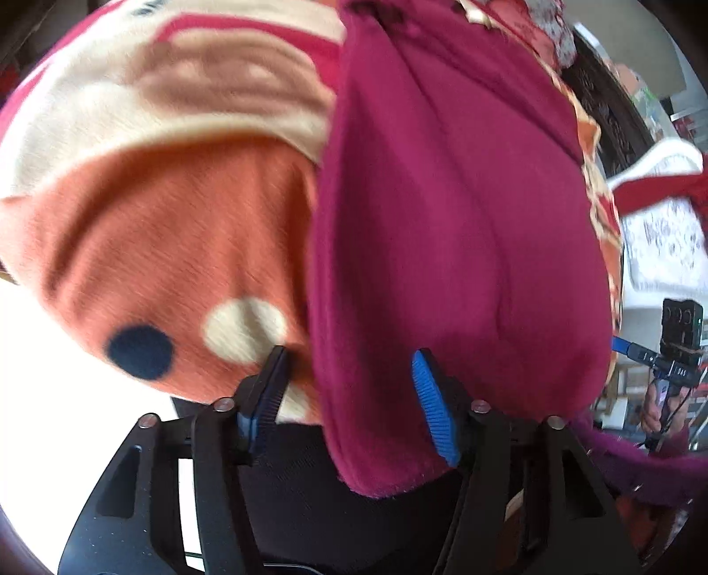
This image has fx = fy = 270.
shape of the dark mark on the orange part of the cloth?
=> Round, like a dot
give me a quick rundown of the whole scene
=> A black two-fingered gripper is in front of a large piece of magenta fabric, with a multicoloured patterned cloth beside and beneath it. At the right edge, a hand is by another black gripper-like device, near a white seat with red fabric across it. The rest of the background looks like a cluttered room.
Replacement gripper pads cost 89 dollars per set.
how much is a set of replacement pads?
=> 89 dollars
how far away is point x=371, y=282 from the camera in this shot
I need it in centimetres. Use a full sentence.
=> Point x=371, y=282 sits 12 centimeters from the camera.
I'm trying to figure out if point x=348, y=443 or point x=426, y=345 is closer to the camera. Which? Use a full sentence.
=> Comparing point x=348, y=443 and point x=426, y=345, the smaller distance from the camera belongs to point x=348, y=443.
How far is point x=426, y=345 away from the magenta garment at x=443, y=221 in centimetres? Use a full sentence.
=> The estimated distance from the magenta garment at x=443, y=221 to point x=426, y=345 is 7 centimeters.
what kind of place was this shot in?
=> A cluttered indoor room
